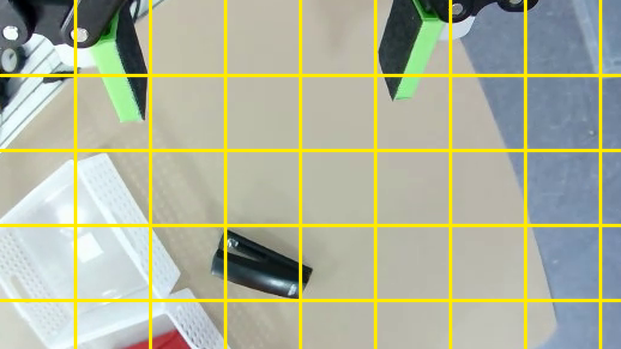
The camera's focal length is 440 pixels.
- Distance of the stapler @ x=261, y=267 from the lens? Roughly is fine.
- 50 cm
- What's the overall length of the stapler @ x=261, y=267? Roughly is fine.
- 11 cm
